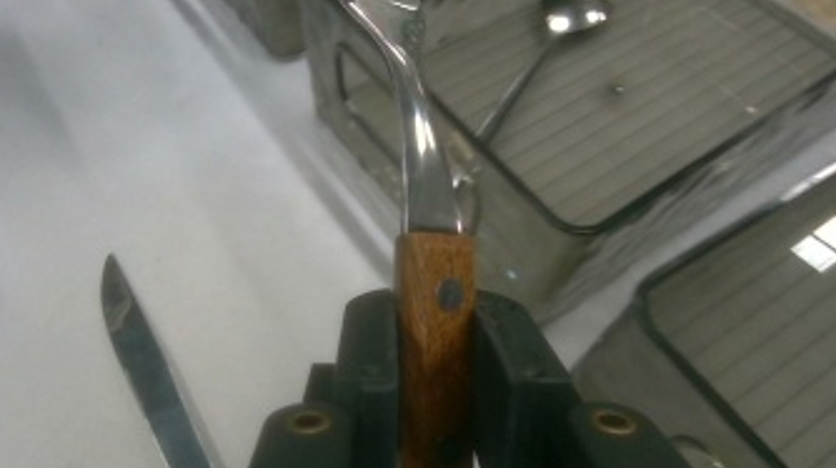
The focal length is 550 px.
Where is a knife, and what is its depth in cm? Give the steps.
Location: (181, 441)
Opposite edges: (133, 387), (172, 369)
Size in the image = √((172 − 133)² + (387 − 369)²) = 43 px
Real size ≈ 1.5 cm
Distance from the camera = focal length × real size / size in the image = 550 × 1.5 / 43 = 19.2 cm
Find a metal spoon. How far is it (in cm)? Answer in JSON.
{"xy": [569, 23], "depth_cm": 28.3}
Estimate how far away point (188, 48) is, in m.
0.282
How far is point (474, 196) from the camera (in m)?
0.170
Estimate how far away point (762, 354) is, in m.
0.204
